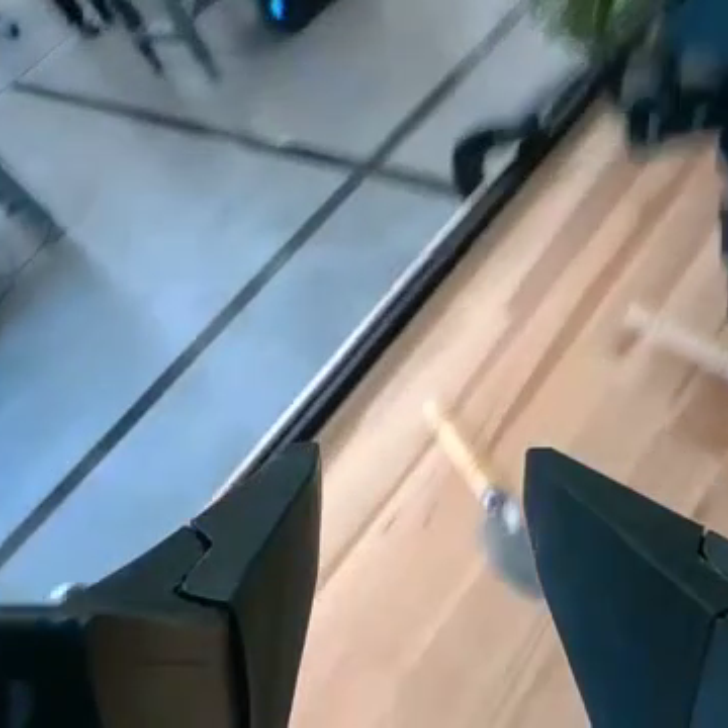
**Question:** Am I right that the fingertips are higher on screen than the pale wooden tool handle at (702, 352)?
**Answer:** no

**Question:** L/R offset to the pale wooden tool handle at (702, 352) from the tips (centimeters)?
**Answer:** right by 23.1

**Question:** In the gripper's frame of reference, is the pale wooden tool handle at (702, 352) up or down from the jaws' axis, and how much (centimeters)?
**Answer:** down by 9.2

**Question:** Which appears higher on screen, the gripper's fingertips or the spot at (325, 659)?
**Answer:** the gripper's fingertips

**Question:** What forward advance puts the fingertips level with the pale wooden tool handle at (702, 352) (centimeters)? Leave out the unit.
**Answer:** 34.6

